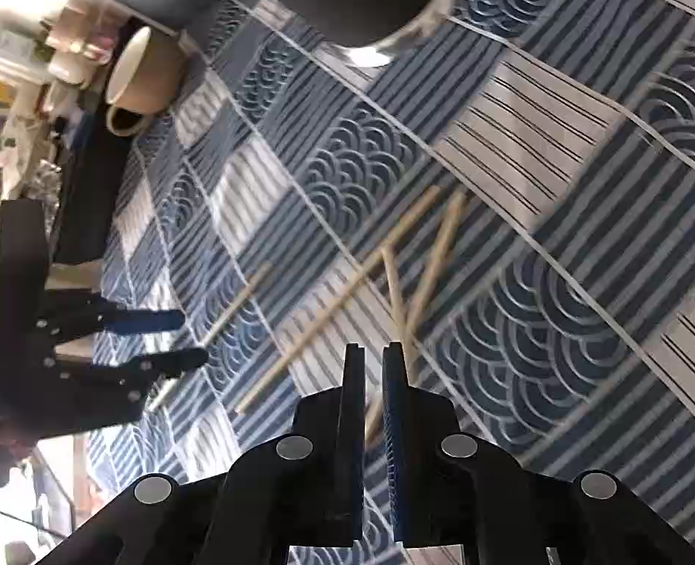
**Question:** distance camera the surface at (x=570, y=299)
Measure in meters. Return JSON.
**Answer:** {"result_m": 0.174}

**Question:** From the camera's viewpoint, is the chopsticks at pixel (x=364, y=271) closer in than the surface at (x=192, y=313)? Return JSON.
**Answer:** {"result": true}

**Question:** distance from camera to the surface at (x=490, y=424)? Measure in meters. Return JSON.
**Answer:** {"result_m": 0.187}

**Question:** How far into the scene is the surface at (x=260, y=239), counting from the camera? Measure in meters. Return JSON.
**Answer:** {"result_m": 0.311}

